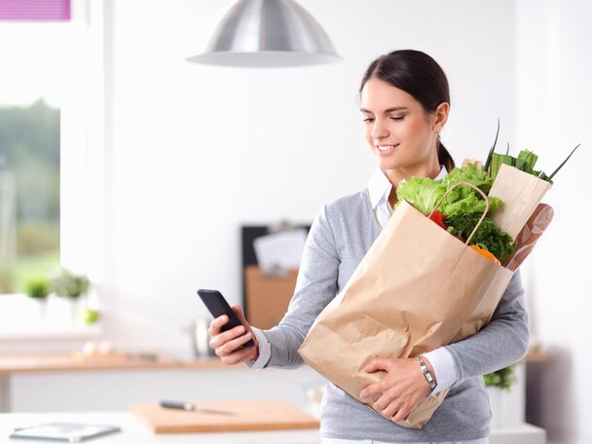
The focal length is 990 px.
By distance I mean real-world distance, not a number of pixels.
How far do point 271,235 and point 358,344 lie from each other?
3.07 meters

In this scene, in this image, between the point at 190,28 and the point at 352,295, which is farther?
the point at 190,28

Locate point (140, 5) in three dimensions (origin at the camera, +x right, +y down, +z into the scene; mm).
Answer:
(-734, -1024, 4684)

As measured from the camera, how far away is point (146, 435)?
2.67 m

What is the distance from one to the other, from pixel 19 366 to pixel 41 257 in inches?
33.8

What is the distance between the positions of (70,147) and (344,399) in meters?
3.37

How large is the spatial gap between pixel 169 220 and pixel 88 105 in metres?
0.69

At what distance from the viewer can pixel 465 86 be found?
488 centimetres

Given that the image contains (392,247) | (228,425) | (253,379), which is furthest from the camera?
(253,379)

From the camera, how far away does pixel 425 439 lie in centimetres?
178

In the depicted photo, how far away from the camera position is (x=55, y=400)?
4.25 meters

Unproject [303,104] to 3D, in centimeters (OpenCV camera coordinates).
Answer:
(4, -57, 479)

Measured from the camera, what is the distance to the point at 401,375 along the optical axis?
160cm

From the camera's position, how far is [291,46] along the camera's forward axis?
292cm

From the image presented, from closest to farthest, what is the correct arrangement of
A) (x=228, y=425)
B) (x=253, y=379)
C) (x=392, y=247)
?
(x=392, y=247) → (x=228, y=425) → (x=253, y=379)

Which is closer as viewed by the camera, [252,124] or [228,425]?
[228,425]

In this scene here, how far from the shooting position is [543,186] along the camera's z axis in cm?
163

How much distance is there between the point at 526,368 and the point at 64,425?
2.60 metres

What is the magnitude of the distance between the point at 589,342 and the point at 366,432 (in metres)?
2.60

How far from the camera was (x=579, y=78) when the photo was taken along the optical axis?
4.11 meters

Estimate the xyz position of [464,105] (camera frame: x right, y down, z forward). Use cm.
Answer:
(83, -57, 487)

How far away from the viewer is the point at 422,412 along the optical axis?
5.57 feet

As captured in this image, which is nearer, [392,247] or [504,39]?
[392,247]
